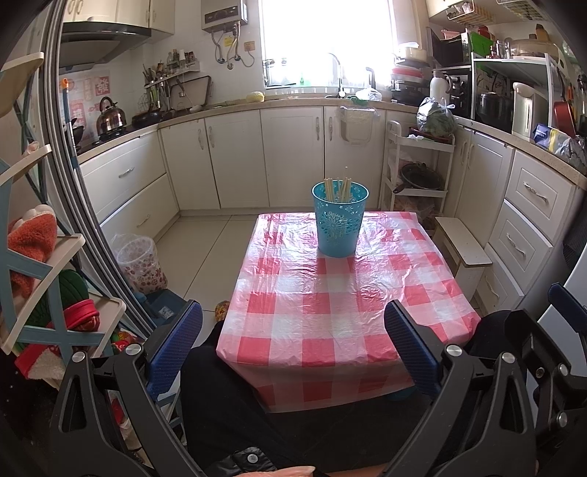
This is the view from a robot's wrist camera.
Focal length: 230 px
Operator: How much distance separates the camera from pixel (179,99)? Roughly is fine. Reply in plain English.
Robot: Its depth is about 147 cm.
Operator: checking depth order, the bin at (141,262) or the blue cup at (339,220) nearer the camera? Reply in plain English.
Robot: The blue cup is the nearer one.
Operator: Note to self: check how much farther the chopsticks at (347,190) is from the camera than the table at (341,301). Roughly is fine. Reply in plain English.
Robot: Depth difference is 11 cm.
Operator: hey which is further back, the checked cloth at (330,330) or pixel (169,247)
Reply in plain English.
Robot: Farther: pixel (169,247)
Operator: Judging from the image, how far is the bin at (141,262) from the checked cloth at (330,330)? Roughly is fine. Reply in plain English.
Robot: Looks like 92 cm.
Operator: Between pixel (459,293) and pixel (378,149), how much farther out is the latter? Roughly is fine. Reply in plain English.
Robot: Something like 83 cm.
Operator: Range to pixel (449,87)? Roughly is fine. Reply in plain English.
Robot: It's 88 cm away.
